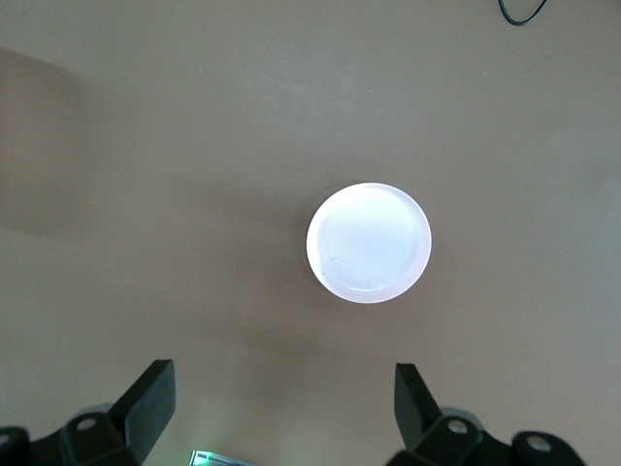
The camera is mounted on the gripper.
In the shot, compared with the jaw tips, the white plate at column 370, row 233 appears higher.
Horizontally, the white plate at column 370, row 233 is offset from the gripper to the right.
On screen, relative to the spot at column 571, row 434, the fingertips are higher.
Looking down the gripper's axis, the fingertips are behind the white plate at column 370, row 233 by 41.3 cm.
